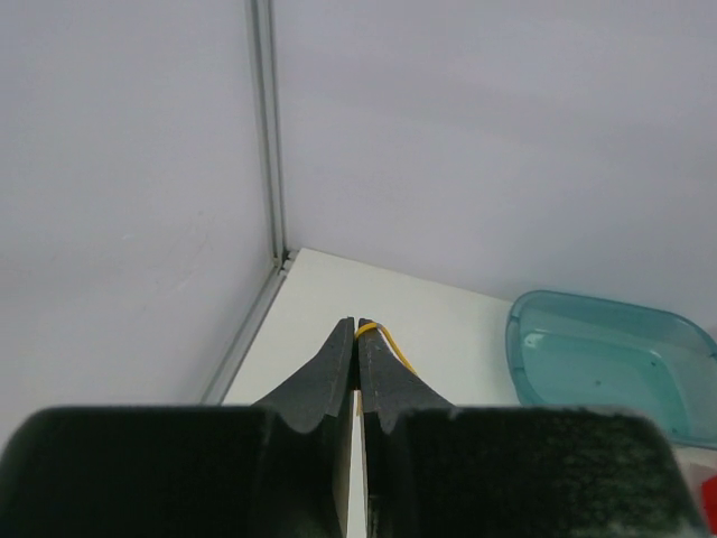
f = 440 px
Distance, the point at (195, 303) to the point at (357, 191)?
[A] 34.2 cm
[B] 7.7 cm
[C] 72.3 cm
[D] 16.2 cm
[A]
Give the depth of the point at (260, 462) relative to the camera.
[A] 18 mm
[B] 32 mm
[B]
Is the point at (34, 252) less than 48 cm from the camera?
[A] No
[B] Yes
[B]
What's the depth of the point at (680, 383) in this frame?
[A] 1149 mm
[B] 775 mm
[B]
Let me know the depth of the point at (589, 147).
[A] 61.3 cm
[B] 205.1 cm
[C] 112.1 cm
[A]
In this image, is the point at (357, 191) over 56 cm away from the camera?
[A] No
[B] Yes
[B]
